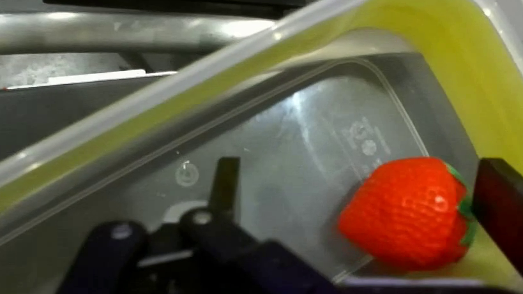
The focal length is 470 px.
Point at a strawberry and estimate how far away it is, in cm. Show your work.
Position in the image: (407, 217)
Opposite edges: (367, 179), (466, 251)
Apparent size = √((466 − 367)² + (251 − 179)²) = 122 px
True size ≈ 4.2 cm
Depth = focal length × true size / apparent size = 470 × 4.2 / 122 = 16.2 cm
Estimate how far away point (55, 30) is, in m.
0.264
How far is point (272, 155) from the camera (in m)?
0.198
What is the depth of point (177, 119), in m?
0.186
